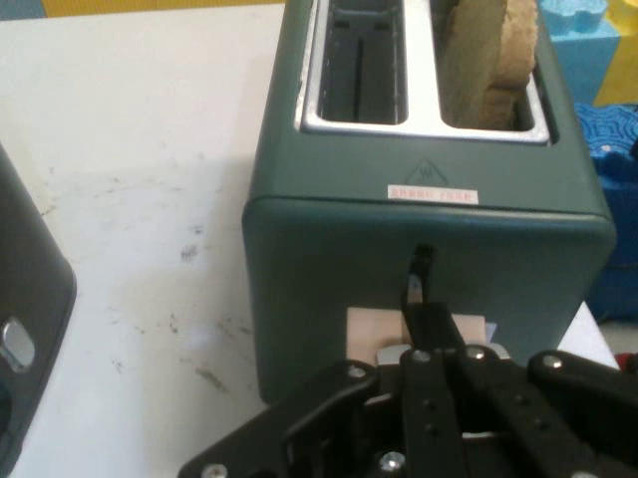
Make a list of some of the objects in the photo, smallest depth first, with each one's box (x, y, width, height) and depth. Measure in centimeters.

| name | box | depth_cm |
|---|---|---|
| green toaster | [243, 0, 372, 402] | 21.2 |
| bread slice | [438, 0, 99, 129] | 24.6 |
| blue plastic block | [575, 105, 63, 214] | 81.2 |
| blue plastic block | [541, 0, 79, 105] | 104.6 |

